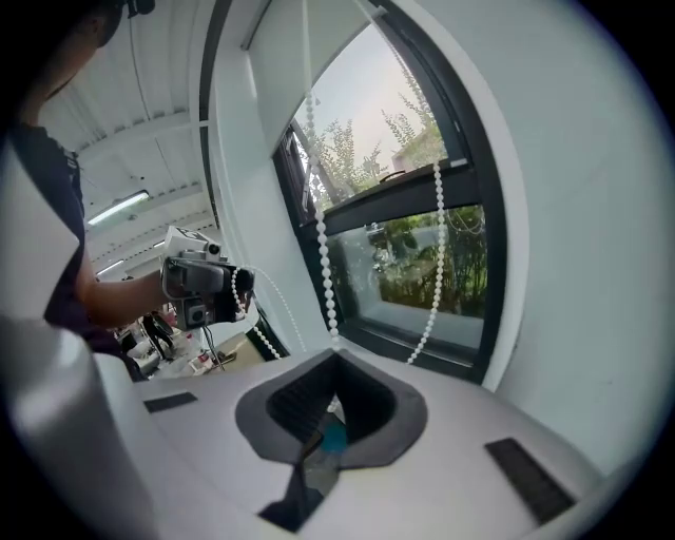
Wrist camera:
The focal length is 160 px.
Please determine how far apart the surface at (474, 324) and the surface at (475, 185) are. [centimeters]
52.7 centimeters
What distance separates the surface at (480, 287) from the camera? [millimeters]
455 millimeters
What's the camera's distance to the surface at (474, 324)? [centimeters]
49.3 centimeters
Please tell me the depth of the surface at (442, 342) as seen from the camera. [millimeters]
585 millimeters
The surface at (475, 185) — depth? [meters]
0.227 meters
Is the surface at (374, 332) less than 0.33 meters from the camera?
no
